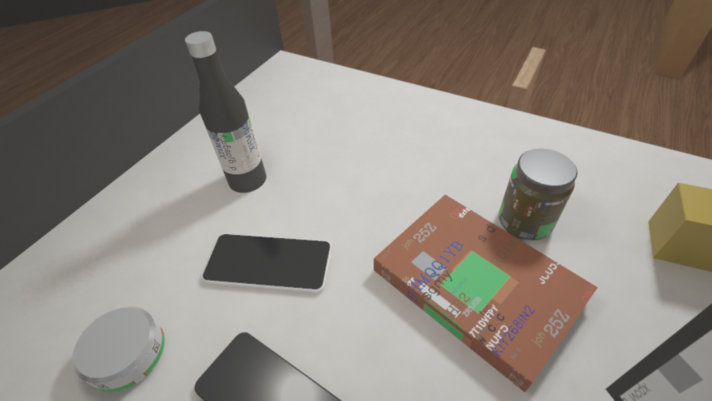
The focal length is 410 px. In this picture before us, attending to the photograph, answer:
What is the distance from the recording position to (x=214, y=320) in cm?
48.8

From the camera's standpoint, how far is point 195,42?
46.5 cm

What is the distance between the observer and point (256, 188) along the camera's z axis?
627 mm

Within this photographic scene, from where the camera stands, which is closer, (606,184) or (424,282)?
(424,282)

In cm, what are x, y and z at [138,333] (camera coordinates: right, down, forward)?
(-23.5, 14.4, 44.4)

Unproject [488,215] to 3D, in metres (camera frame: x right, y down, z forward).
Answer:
(0.185, 0.021, 0.574)

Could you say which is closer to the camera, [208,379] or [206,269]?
[208,379]

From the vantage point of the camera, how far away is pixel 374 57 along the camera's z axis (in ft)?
7.505

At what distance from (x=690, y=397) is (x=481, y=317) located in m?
0.211

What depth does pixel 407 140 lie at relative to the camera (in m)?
0.688

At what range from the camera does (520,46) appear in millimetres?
2293

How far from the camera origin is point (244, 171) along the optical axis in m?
0.594

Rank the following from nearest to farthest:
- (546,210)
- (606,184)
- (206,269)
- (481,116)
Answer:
(546,210)
(206,269)
(606,184)
(481,116)

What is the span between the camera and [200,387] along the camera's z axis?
1.408ft

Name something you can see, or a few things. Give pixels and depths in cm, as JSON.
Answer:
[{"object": "jar", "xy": [537, 193], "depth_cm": 48.0}, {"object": "phone", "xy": [268, 263], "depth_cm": 52.8}, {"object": "book", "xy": [485, 287], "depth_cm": 46.9}, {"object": "bottle", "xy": [226, 118], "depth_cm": 52.4}]

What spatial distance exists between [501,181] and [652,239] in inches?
7.93

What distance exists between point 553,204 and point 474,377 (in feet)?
0.712

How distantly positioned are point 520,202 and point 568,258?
0.101 metres
